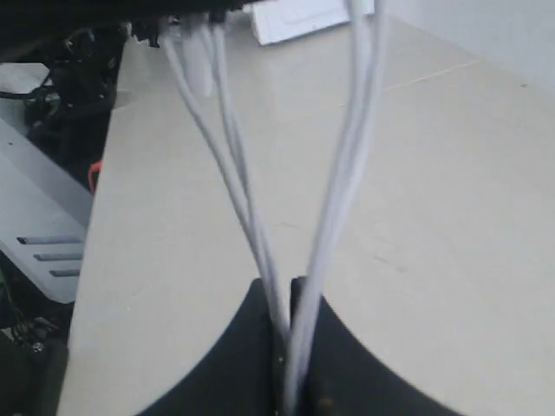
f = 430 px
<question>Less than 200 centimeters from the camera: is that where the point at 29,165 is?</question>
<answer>Yes</answer>
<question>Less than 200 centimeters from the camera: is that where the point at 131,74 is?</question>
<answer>Yes</answer>
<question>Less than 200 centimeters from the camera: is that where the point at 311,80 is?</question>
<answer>Yes</answer>
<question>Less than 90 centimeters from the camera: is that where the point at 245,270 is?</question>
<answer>Yes</answer>
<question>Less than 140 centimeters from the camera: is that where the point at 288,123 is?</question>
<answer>Yes</answer>
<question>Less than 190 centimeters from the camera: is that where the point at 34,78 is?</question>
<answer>Yes</answer>
